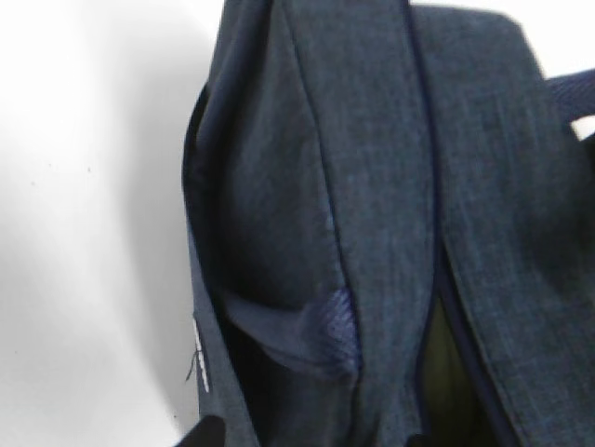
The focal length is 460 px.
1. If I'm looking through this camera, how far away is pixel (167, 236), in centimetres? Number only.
34.6
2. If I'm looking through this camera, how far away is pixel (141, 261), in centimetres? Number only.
33.4
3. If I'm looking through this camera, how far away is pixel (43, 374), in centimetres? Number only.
29.4
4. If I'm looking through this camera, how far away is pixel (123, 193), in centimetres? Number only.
34.6
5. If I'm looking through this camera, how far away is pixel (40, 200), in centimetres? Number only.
32.7
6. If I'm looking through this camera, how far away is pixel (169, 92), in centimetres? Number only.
38.6
